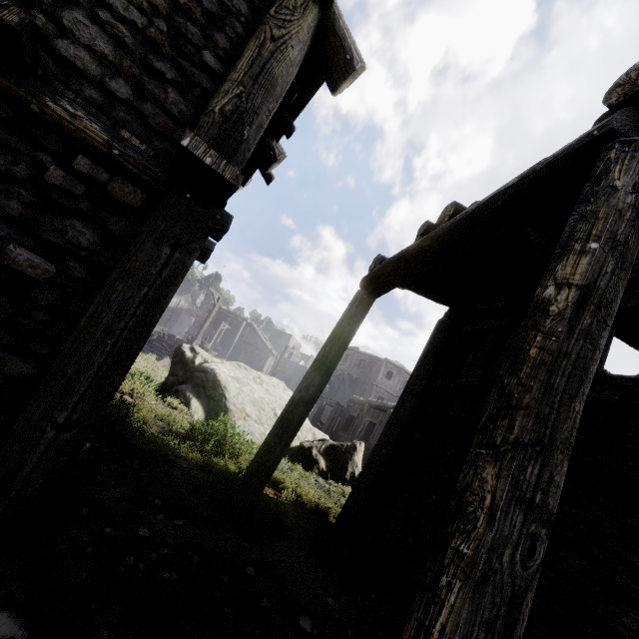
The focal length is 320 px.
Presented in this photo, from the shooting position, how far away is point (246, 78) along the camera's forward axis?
314 centimetres

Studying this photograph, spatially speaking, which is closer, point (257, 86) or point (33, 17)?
point (33, 17)

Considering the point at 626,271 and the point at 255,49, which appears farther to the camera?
the point at 255,49

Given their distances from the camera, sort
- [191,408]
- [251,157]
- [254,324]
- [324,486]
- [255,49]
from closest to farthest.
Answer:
[255,49] → [251,157] → [324,486] → [191,408] → [254,324]

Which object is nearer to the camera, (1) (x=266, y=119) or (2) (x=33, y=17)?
(2) (x=33, y=17)

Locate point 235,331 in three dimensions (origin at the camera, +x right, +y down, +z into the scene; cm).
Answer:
(-1289, 191, 4881)

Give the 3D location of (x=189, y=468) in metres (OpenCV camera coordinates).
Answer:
(-2.14, 2.45, 5.25)

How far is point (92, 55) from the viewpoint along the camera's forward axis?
265cm

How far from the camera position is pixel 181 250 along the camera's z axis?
2.81 metres

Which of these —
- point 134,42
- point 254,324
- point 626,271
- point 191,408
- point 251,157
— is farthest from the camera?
point 254,324

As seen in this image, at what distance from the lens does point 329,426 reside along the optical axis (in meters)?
18.2

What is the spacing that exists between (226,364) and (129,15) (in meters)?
10.3

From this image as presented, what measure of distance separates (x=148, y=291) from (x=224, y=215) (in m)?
0.99

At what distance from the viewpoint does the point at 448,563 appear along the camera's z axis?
146 centimetres

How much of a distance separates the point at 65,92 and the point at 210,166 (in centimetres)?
131

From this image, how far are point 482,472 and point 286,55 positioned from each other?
4201mm

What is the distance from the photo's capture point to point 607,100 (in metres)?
2.61

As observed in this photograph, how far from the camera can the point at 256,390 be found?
1146 centimetres

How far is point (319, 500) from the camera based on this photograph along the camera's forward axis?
6.64m

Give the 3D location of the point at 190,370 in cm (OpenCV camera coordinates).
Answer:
(-433, 172, 1070)

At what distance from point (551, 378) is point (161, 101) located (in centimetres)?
372

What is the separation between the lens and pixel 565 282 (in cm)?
189

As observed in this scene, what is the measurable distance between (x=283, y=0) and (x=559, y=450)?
4.80 metres
